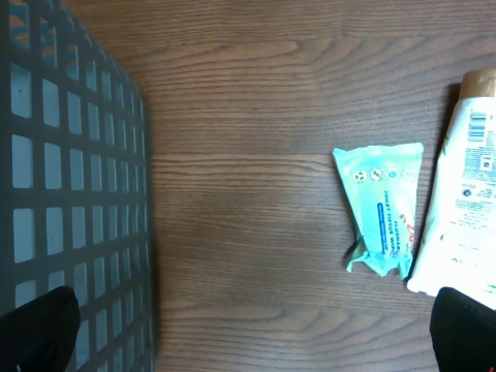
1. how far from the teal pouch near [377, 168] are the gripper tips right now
Approx. 25.7 centimeters.
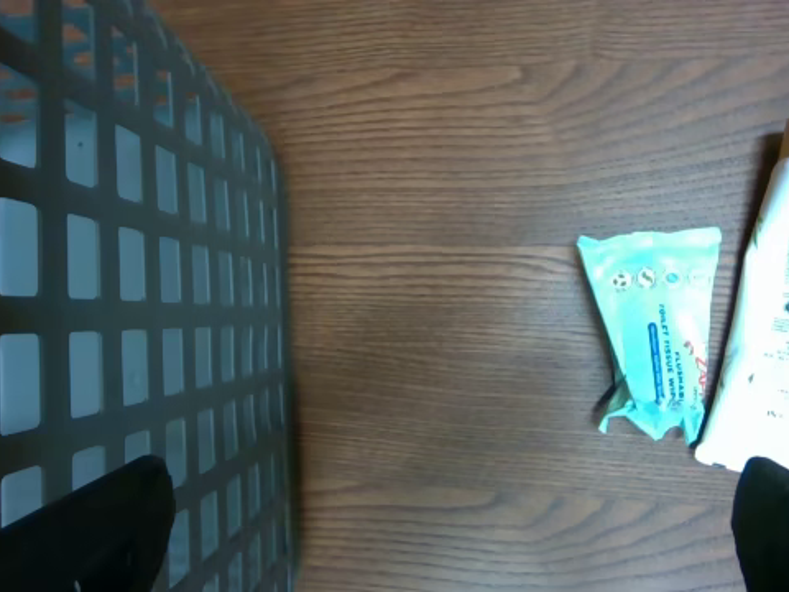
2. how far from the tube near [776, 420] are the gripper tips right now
Approx. 28.8 centimeters.
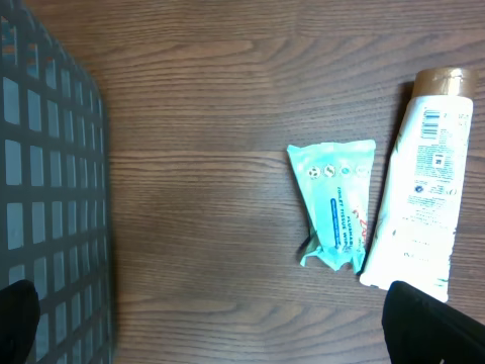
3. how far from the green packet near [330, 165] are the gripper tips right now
Approx. 25.6 centimeters.
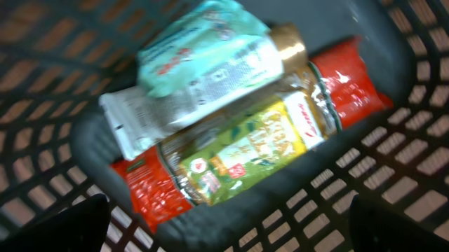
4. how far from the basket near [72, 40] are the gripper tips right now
Approx. 14.8 centimeters.
